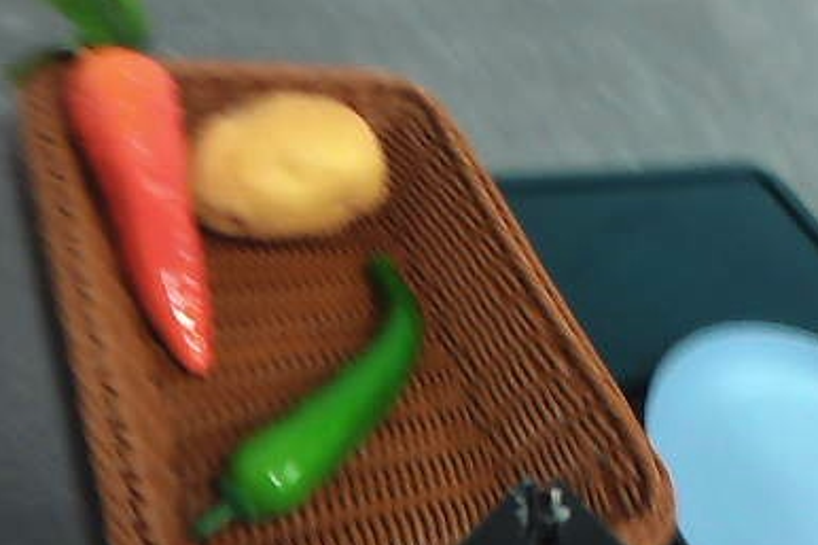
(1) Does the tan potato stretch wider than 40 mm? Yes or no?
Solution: yes
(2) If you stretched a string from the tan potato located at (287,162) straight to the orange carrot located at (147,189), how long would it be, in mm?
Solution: approximately 60 mm
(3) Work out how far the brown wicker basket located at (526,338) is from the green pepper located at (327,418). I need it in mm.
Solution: approximately 98 mm
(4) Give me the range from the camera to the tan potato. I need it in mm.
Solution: approximately 420 mm
